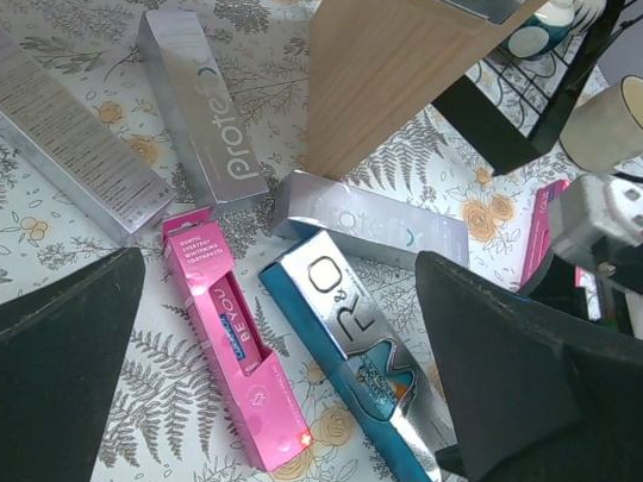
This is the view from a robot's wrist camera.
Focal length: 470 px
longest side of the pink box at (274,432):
17 centimetres
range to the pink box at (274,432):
29 centimetres
